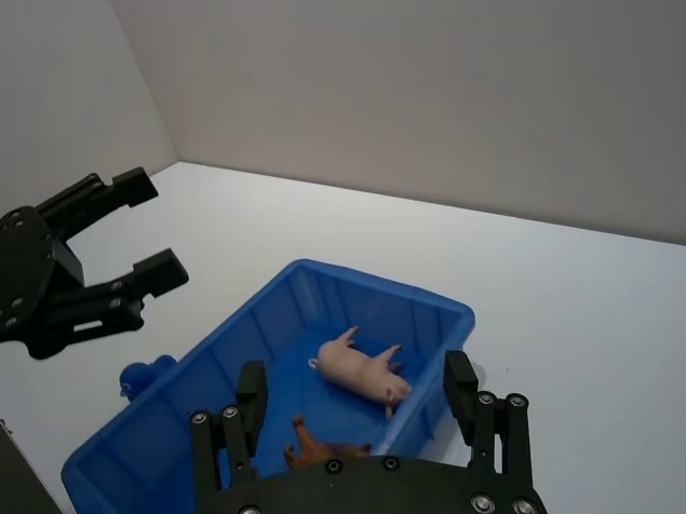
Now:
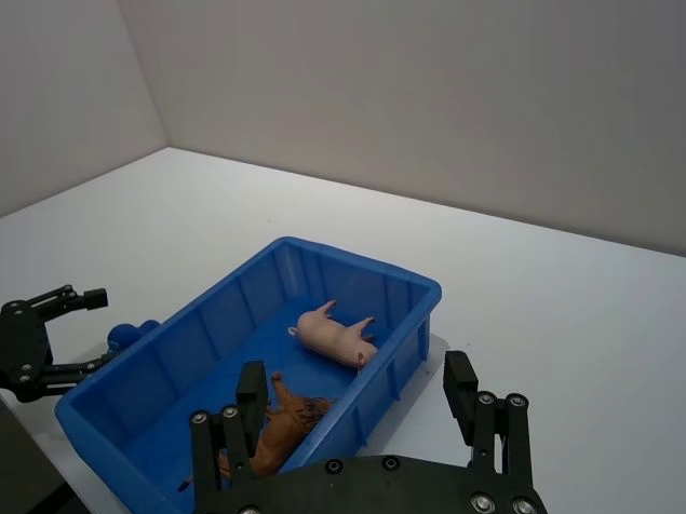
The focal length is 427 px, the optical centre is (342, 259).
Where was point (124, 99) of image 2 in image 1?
[132, 118]
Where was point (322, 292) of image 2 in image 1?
[344, 319]
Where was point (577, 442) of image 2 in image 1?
[644, 488]
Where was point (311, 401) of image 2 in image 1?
[339, 448]
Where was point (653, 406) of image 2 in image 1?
out of view
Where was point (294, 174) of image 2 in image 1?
[307, 184]
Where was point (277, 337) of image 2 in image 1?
[297, 370]
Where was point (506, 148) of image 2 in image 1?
[534, 147]
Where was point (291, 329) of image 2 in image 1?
[311, 362]
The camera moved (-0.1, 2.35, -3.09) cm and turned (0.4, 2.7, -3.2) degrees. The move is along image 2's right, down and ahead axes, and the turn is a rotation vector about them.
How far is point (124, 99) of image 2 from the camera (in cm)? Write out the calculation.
In image 1: (132, 118)
Lens distortion: small
With the camera's turn undone = (132, 118) rotated by (-0.4, -2.7, 3.2) degrees = (115, 106)
Shift in x = 115 - 124 = -9 px, too small to triangulate
Depth ≈ 84.0 cm
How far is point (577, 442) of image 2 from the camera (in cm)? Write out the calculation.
In image 1: (644, 488)
Lens distortion: small
With the camera's turn undone = (644, 488) rotated by (-0.4, -2.7, 3.2) degrees = (603, 500)
Shift in y = 500 - 442 = 58 px
Pixels from centre = 500 - 259 = 241 px
Depth = (focal length · move down - pixels from centre · move ahead) / shift = (427 · 2.35 - 241 · (-3.09)) / 58 = (1003.45 - (-744.69)) / 58 = 1748.14 / 58 = 30.1 cm
